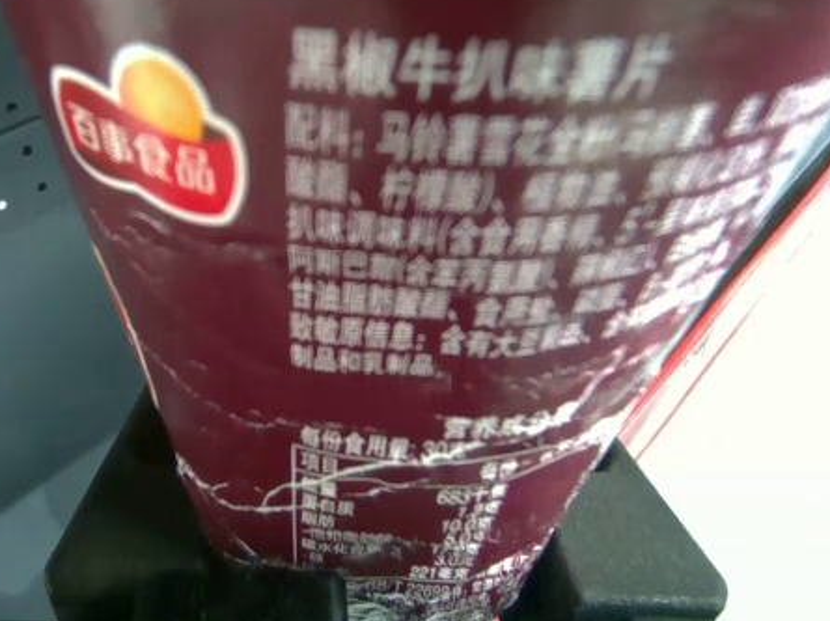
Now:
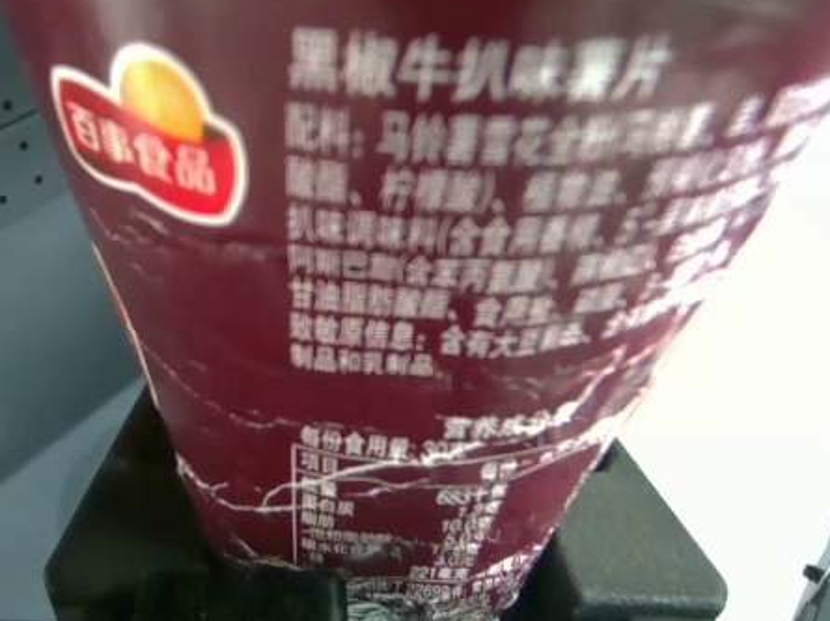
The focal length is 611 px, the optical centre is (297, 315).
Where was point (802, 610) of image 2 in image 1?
out of view
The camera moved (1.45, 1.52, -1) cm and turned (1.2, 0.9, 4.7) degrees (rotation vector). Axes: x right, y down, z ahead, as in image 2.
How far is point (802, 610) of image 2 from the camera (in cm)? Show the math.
In image 1: out of view, so can't triangulate
Estimated depth ≈ 32.8 cm
